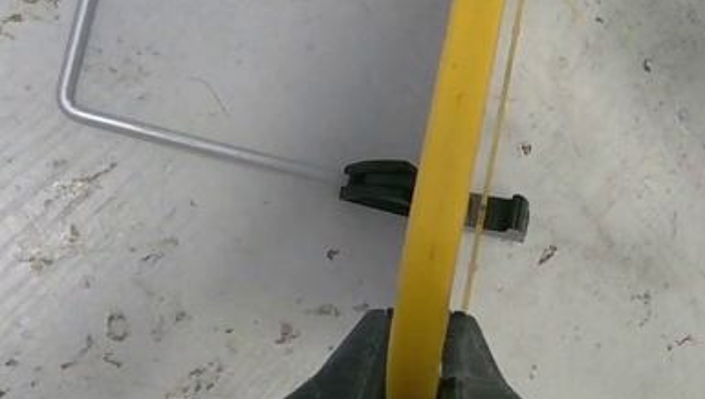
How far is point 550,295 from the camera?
1.045 feet

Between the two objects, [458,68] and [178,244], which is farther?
[178,244]

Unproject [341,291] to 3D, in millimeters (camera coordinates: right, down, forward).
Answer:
(-3, 34, 290)

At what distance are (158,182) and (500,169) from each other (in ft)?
0.433

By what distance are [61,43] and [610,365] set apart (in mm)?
242

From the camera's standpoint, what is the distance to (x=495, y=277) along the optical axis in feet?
1.022

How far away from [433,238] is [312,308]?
0.673ft

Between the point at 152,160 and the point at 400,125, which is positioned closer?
the point at 152,160

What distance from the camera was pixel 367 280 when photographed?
294mm

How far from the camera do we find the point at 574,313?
1.054ft

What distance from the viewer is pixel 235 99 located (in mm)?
286

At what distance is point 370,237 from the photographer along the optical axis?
0.972ft

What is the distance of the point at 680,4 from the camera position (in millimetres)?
358

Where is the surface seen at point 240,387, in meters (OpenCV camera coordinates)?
(-0.037, 0.065, 0.275)

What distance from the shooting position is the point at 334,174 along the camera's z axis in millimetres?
292

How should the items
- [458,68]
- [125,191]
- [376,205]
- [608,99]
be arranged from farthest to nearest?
1. [608,99]
2. [376,205]
3. [125,191]
4. [458,68]

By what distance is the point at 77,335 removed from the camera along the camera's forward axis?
0.261m

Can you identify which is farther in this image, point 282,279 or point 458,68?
point 282,279

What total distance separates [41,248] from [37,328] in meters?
0.025

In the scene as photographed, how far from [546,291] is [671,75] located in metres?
0.121

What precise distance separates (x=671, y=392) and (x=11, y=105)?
28.1 cm

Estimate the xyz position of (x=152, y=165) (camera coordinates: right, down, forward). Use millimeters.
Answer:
(-65, -11, 275)

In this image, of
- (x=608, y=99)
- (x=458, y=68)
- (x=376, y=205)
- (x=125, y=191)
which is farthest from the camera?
(x=608, y=99)
